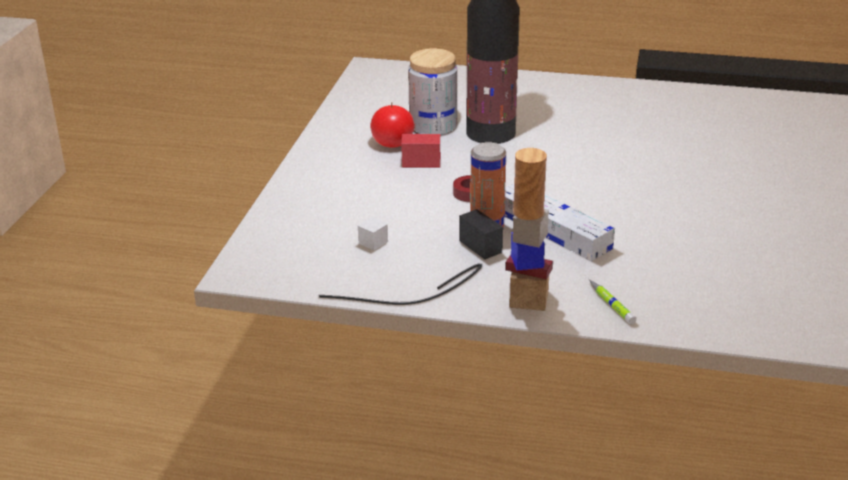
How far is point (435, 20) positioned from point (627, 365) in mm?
2020

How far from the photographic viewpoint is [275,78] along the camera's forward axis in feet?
12.281

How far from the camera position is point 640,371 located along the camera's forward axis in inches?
96.47

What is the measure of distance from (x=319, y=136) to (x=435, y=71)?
24.0 centimetres

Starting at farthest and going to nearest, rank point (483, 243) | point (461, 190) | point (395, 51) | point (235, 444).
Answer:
point (395, 51) > point (235, 444) > point (461, 190) > point (483, 243)

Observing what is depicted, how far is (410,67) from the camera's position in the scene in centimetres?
202.4

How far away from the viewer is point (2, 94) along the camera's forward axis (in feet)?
9.423

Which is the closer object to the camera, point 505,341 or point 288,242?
point 505,341

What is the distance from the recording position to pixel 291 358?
250.3 centimetres

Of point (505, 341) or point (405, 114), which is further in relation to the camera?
point (405, 114)

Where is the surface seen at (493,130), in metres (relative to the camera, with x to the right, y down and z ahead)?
(0.120, -0.189, 2.014)

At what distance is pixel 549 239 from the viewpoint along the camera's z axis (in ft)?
5.773

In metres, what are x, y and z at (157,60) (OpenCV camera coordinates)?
(-0.884, -0.596, 3.878)

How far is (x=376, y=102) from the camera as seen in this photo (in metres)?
2.179

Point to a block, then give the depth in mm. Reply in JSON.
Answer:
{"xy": [481, 234], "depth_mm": 1702}

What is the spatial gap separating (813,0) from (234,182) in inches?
92.40

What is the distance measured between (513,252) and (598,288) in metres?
0.140

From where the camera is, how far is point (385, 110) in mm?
1991
